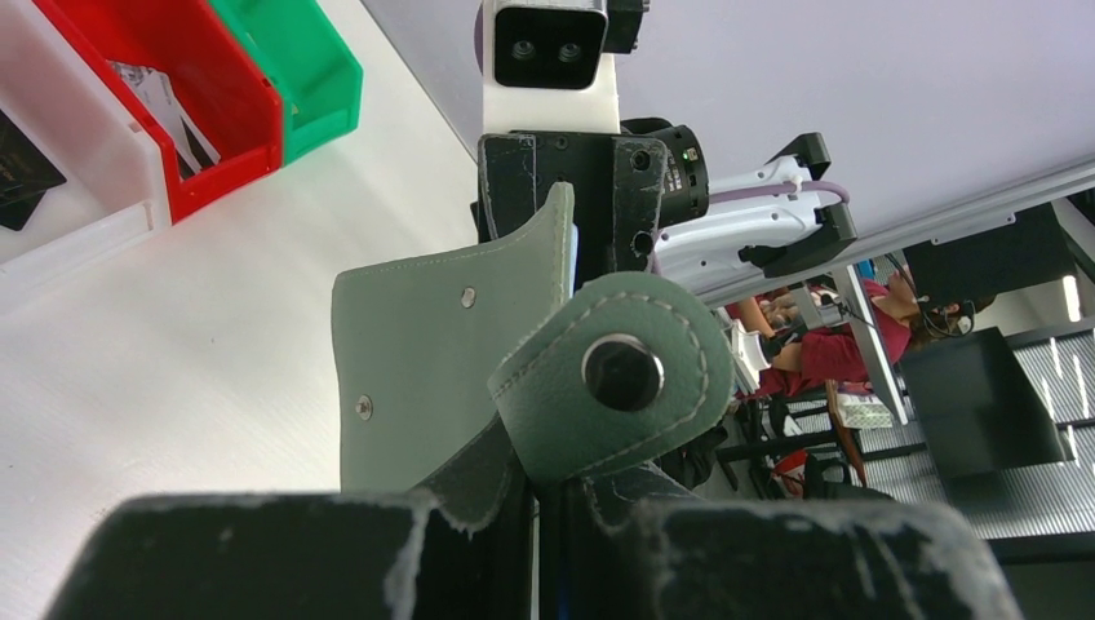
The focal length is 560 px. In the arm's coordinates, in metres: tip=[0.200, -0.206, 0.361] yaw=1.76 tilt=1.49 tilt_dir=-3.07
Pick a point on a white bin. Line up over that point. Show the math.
White bin: pixel (66, 244)
Where the gripper would land: (89, 535)
Error right in the image ≈ -0.080 m
Error up in the image ≈ 0.149 m
Image right, in the arm's axes = (cos(yaw), sin(yaw)) = (cos(1.76), sin(1.76)) = (-0.188, 0.982)
Image up, in the arm's axes = (-sin(yaw), cos(yaw)) = (-0.982, -0.188)
Move = error right × image right + error up × image up = -0.080 × (-0.188, 0.982) + 0.149 × (-0.982, -0.188) = (-0.131, -0.107) m
Goal = tip + move = (0.200, -0.206) + (-0.131, -0.107) = (0.069, -0.313) m
Length of the move = √((-0.131)² + (-0.107)²) = 0.169 m
Lined up to begin with (within 0.02 m)? 0.169 ≥ 0.02, so no
